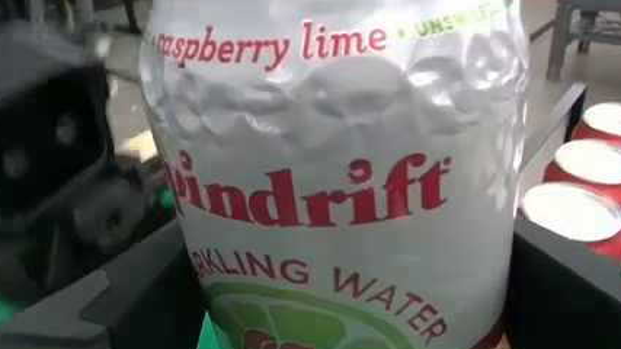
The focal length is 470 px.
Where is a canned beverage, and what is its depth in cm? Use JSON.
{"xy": [338, 229], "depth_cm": 6.4}
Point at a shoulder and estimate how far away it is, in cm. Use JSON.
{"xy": [330, 99], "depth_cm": 5.6}
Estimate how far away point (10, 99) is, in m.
0.132
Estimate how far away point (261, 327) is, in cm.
7.7
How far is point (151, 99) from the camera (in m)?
0.068
